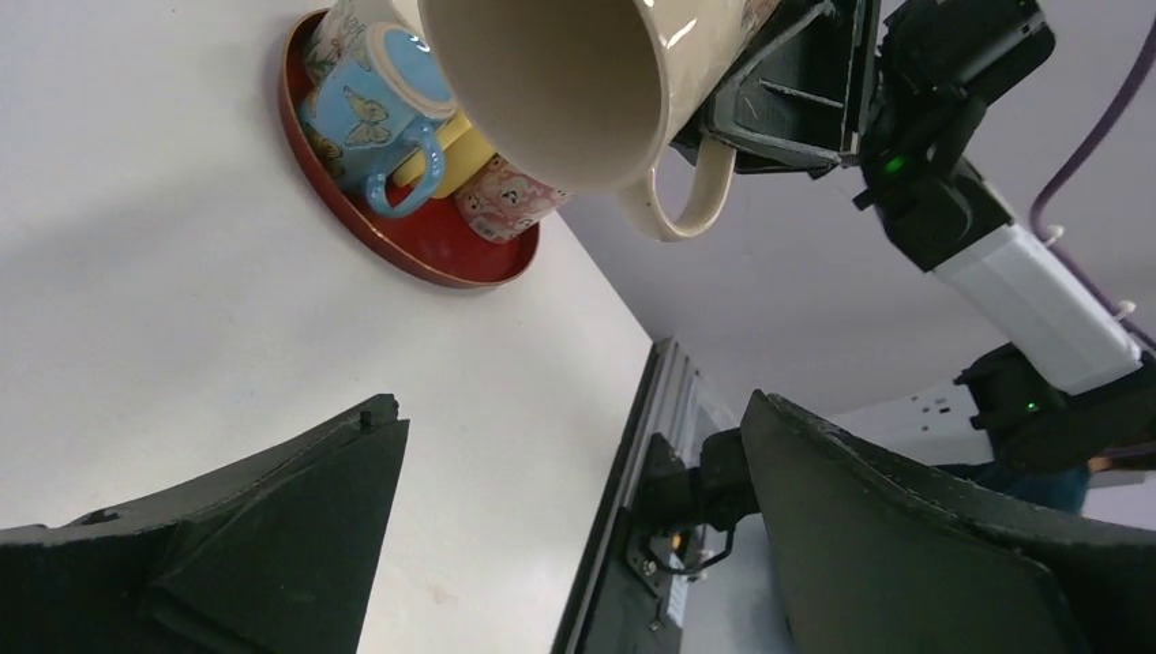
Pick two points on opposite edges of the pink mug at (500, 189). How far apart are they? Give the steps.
Real size ≈ 7.4 cm
Endpoints: (481, 169), (533, 224)
Size in the image = √((533 − 481)² + (224 − 169)²) = 76 px
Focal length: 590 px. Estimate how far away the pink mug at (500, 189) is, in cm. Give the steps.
Distance from the camera = focal length × real size ÷ size in the image = 590 × 7.4 ÷ 76 = 57.4 cm
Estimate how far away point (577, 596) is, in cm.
52.1
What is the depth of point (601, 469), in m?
0.627
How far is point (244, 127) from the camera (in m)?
0.453
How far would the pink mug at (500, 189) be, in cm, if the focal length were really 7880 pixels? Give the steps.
Distance from the camera = focal length × real size ÷ size in the image = 7880 × 7.4 ÷ 76 = 767.3 cm
